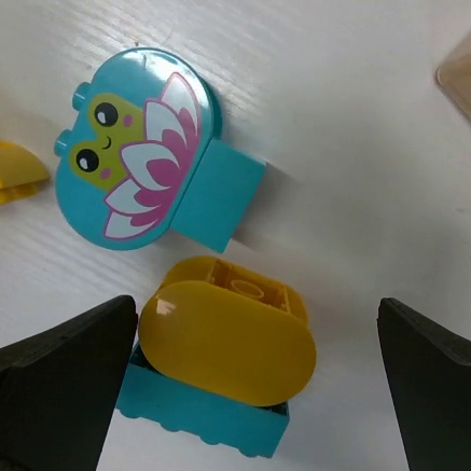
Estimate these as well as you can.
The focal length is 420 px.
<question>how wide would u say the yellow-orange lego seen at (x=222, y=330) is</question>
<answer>5.9 cm</answer>
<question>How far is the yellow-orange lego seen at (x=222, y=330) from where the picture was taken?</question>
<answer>14.2 cm</answer>
